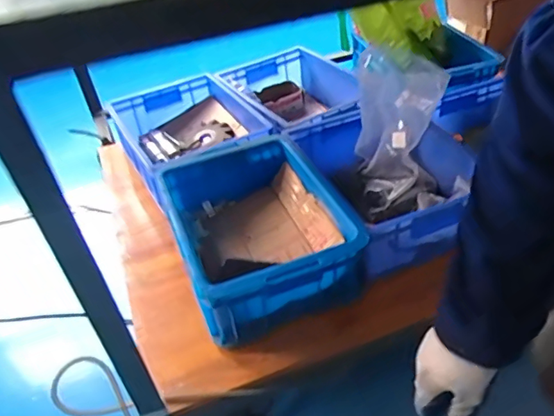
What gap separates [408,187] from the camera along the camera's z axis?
1081 millimetres

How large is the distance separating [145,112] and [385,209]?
0.735 metres

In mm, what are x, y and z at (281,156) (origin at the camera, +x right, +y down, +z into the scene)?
(10, -117, 1174)

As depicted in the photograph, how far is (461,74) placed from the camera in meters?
1.348

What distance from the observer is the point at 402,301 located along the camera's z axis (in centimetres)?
91.2

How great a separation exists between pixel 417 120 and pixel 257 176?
1.219 feet

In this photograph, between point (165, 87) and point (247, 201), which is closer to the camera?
point (247, 201)

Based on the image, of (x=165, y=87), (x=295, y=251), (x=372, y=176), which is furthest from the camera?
(x=165, y=87)

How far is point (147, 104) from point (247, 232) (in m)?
0.571

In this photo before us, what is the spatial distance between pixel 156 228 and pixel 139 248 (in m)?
0.080

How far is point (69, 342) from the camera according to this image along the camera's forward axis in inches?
46.60

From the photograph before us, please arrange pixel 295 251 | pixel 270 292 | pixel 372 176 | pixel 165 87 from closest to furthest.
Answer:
1. pixel 270 292
2. pixel 295 251
3. pixel 372 176
4. pixel 165 87

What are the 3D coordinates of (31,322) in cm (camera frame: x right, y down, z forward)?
(-56.5, 26.4, 119.0)

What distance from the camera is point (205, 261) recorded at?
39.63 inches

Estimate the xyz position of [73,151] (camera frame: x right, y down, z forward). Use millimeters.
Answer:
(-603, -165, 1547)

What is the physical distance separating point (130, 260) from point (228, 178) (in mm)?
274

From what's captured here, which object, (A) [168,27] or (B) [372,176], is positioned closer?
(A) [168,27]

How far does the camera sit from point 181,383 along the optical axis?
2.737ft

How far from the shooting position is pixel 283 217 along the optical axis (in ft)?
3.477

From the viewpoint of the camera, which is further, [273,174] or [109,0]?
[273,174]

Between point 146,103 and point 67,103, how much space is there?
0.694ft

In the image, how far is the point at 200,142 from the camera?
4.451ft

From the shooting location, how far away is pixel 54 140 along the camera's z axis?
1.479m
